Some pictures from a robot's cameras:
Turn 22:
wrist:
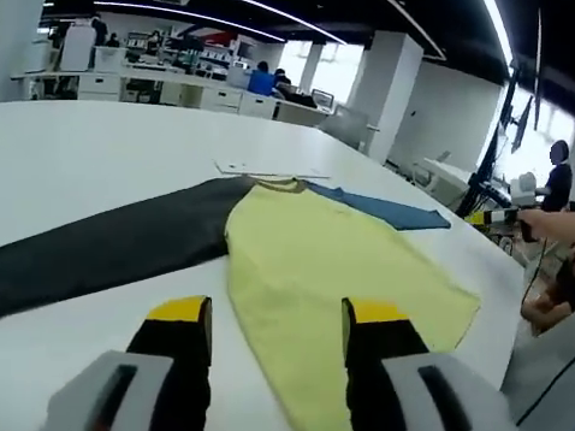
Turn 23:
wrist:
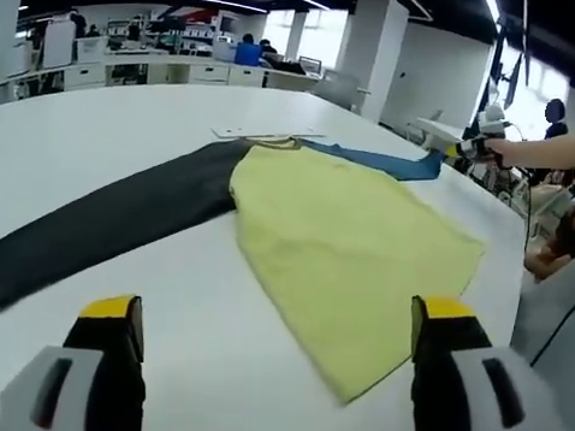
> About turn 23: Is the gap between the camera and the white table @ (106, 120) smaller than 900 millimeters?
yep
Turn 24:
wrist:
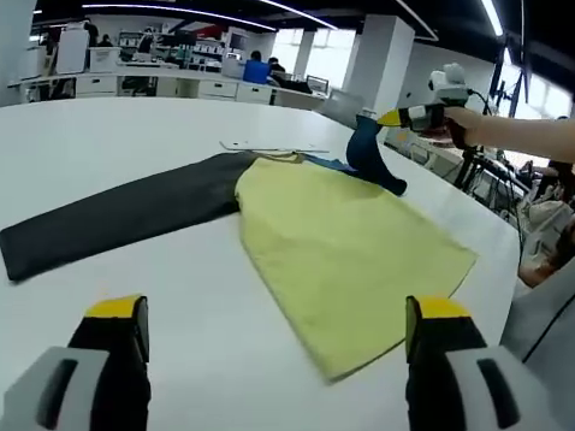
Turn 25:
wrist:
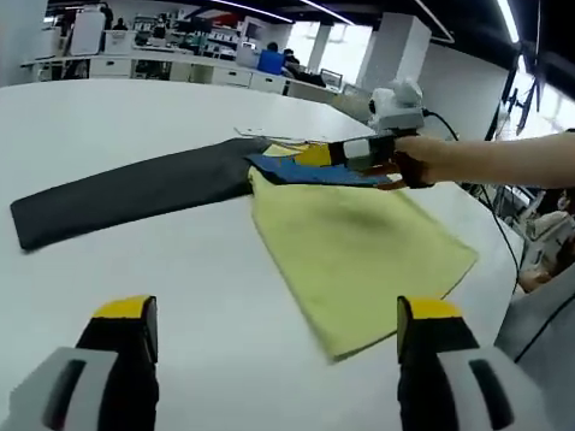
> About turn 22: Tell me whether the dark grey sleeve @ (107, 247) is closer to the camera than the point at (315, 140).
yep
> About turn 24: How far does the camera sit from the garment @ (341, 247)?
309 millimeters
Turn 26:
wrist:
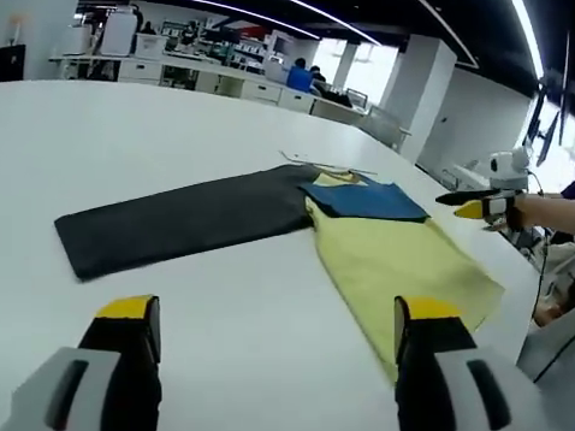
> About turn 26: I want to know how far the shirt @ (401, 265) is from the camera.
332 millimeters
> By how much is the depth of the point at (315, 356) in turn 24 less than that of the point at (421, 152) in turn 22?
4350 millimeters
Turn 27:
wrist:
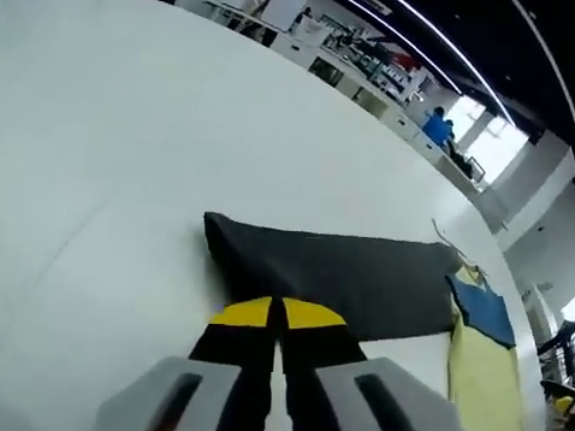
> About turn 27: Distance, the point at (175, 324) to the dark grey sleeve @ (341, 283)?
147 millimeters
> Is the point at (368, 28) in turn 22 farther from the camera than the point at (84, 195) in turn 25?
yep
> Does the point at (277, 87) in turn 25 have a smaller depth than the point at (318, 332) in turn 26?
nope
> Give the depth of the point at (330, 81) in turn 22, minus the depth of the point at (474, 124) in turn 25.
1848 millimeters
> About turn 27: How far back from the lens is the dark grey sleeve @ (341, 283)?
225 millimeters
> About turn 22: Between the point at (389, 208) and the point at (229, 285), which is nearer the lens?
the point at (229, 285)
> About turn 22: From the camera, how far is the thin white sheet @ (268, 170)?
553 millimeters
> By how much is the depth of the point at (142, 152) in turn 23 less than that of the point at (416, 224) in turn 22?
176 millimeters
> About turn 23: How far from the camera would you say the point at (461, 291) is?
254 millimeters
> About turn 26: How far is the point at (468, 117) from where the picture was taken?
3824 millimeters
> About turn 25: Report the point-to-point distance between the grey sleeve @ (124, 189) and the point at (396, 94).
367 millimeters
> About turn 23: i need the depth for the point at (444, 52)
3458 millimeters
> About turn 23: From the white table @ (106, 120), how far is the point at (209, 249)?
459 millimeters
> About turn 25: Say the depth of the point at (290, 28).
5642 millimeters
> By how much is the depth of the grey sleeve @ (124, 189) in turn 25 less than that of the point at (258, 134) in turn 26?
372 millimeters
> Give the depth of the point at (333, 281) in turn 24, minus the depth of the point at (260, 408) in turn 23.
126 millimeters
